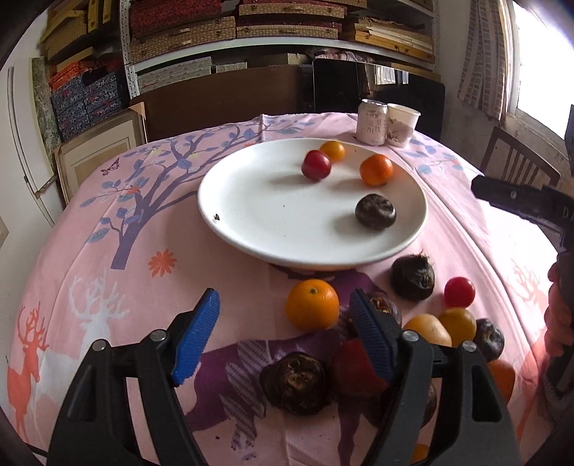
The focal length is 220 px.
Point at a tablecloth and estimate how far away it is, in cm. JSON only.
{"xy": [108, 287], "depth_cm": 17.1}
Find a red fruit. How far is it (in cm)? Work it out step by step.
Pixel: (316, 164)
Edge pixels: (303, 159), (330, 172)
Size in the image = √((330 − 303)² + (172 − 159)²) = 30 px
Actual size ≈ 3.8 cm
Depth = focal length × actual size / size in the image = 220 × 3.8 / 30 = 27.9 cm
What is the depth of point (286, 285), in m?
0.177
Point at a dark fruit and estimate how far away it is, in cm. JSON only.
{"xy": [375, 212], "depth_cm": 19.9}
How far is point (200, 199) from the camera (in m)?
0.205
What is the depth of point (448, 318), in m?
0.118
